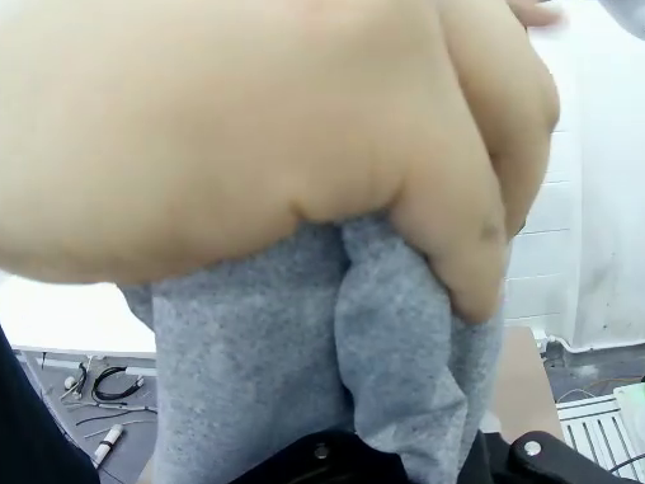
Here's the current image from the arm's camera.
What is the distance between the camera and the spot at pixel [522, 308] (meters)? 1.73 meters
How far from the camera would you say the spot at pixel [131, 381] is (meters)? 2.27 meters
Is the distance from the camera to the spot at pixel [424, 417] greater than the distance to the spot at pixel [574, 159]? No
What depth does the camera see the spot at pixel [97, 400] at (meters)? 2.16 meters
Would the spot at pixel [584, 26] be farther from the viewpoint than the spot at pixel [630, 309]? No
